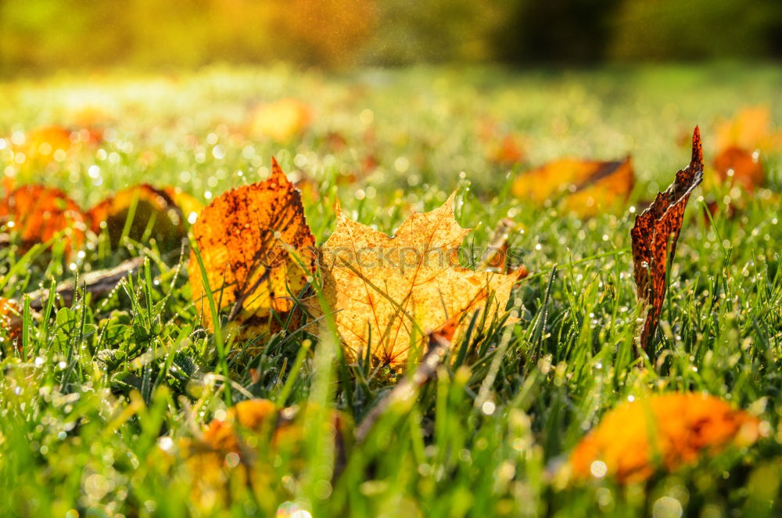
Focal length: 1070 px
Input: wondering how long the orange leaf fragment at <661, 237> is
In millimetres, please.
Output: 83 mm
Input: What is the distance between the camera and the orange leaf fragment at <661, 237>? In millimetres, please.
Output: 390 mm
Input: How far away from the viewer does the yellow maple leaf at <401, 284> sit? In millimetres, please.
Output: 384 mm
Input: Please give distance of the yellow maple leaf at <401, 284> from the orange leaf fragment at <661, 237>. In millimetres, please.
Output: 97 mm
